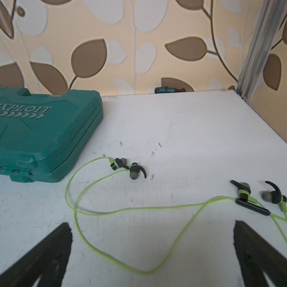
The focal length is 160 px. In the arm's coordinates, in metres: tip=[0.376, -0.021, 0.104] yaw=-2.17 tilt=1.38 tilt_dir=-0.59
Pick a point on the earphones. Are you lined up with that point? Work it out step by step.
Earphones: pixel (134, 173)
Where the gripper would land, going straight down: (153, 282)
Gap right in the image: about -0.027 m
Gap up in the image: about 0.117 m
Image right, in the arm's axes = (cos(yaw), sin(yaw)) = (cos(-2.17), sin(-2.17)) = (-0.564, -0.826)
Image up, in the arm's axes = (-sin(yaw), cos(yaw)) = (0.826, -0.564)
Move = gap right * image right + gap up * image up = -0.027 * (-0.564, -0.826) + 0.117 * (0.826, -0.564) = (0.112, -0.044) m
New position = tip + move = (0.376, -0.021) + (0.112, -0.044) = (0.488, -0.065) m
Distance to move = sqrt(0.112^2 + (-0.044)^2) = 0.120 m
Lined up (within 0.02 m)? 0.120 >= 0.02, so no
